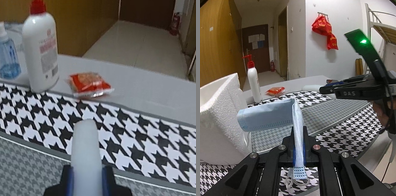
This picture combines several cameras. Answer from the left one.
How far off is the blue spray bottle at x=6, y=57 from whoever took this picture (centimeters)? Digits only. 37.4
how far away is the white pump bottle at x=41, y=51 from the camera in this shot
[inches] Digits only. 12.1
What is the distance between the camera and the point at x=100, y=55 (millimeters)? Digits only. 2267
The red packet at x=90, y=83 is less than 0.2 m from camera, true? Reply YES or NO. NO.
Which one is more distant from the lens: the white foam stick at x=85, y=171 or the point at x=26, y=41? point at x=26, y=41
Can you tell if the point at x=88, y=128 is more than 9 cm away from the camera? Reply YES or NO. YES.
